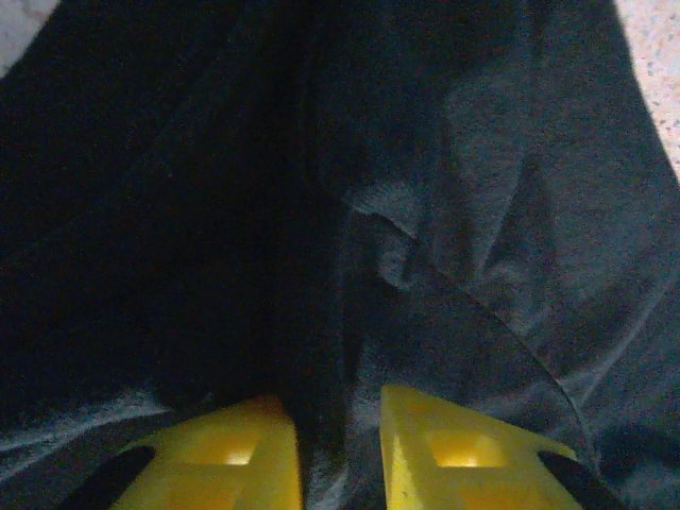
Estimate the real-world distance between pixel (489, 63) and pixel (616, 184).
In the real scene, pixel (489, 63) and pixel (616, 184) are separated by 0.080m, point to point.

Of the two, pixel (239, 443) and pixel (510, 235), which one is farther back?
Looking at pixel (239, 443) and pixel (510, 235), the one further back is pixel (510, 235).

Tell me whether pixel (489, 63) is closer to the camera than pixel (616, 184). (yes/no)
yes

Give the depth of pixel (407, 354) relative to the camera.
Seen from the camera, pixel (407, 354) lies at a depth of 0.124m.

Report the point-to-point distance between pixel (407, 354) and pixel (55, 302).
The real-world distance between pixel (407, 354) and pixel (55, 302) is approximately 0.090m.

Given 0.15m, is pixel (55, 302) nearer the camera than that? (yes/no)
yes

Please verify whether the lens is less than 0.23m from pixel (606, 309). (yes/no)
yes

